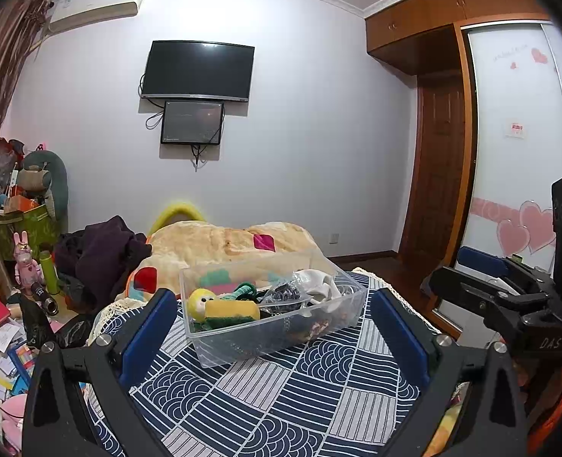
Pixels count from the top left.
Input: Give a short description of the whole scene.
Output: A clear plastic bin of assorted items sits on a navy and white patterned cloth in a lived-in room, with parts of a black gripper in the foreground. Two dark screens hang on the pale wall behind it, and clutter is piled up on the left. On the right are a dark brown door and a white panel decorated with pink hearts.
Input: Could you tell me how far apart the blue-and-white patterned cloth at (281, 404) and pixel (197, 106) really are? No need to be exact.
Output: 156 cm
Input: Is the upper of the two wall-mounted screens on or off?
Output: It looks off.
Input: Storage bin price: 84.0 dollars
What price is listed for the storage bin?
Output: The storage bin is listed at 84.0 dollars.
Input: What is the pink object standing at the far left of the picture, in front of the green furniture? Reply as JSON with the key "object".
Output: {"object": "pink rabbit figure"}
